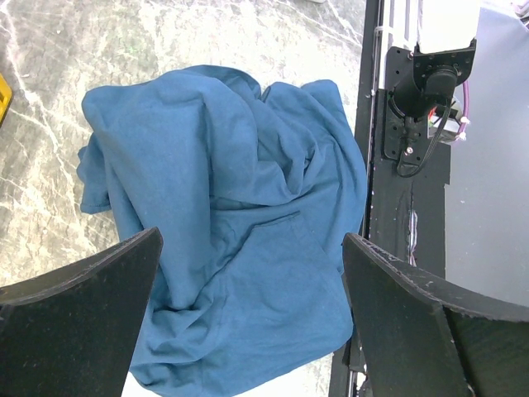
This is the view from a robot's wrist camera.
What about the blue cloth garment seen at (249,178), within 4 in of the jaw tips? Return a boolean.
False
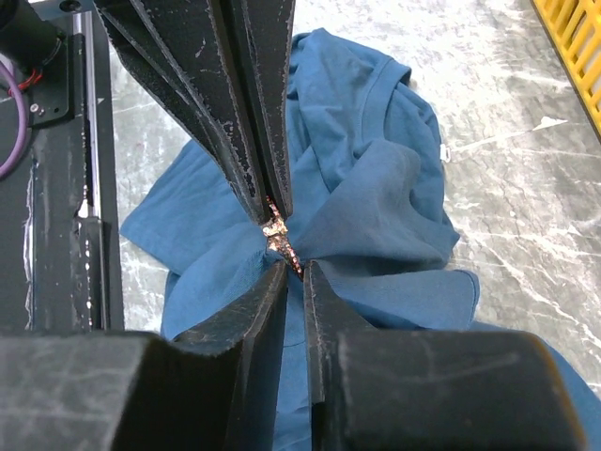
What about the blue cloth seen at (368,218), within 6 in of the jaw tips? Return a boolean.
True
